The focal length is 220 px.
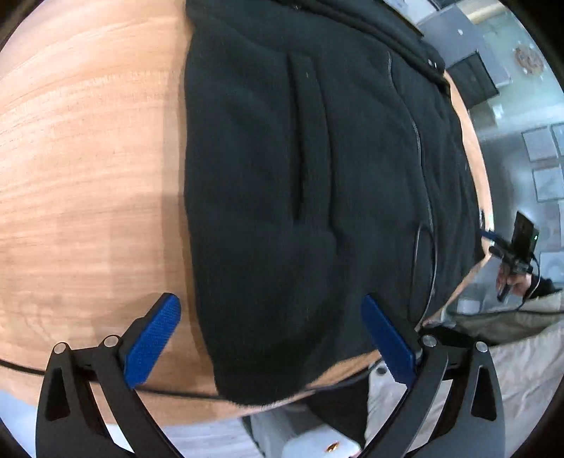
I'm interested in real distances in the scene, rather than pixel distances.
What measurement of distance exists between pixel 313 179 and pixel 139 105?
16.3 centimetres

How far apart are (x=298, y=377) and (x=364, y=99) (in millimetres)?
299

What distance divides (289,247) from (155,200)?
10.6 centimetres

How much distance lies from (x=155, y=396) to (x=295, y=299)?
6.06 inches

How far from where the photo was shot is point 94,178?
120 mm

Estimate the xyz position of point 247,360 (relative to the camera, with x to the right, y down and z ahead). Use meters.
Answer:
(-0.022, 0.102, 0.153)

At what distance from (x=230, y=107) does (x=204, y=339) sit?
17.9 centimetres

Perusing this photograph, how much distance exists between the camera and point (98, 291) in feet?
0.396

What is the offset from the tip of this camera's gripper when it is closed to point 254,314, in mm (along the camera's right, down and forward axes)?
(-16, 26, 25)

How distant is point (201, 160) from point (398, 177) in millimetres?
214

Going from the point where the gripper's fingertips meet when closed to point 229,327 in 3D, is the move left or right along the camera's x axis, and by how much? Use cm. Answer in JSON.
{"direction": "left", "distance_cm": 3.4}

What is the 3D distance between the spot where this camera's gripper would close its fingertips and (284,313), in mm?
43

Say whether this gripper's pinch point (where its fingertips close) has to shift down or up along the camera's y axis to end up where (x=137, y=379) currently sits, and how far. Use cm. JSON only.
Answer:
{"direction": "down", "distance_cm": 2.0}

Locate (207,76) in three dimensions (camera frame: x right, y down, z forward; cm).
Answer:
(-5.7, -13.2, 14.1)

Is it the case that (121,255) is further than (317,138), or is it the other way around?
(317,138)

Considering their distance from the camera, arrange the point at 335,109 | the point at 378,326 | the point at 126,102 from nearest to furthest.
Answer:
the point at 378,326
the point at 126,102
the point at 335,109

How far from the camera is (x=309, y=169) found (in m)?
0.172

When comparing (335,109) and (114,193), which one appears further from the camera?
(335,109)

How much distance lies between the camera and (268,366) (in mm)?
158

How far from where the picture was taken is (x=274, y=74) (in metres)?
0.160

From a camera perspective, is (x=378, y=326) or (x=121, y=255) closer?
(x=378, y=326)

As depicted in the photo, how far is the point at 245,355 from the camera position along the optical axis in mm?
152

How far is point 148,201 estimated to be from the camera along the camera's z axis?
137mm

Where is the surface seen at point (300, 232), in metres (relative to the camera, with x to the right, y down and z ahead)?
(0.019, -0.002, 0.169)

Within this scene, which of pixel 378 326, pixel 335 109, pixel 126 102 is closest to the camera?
pixel 378 326

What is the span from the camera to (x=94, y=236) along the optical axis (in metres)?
0.121

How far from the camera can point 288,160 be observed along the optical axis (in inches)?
6.57
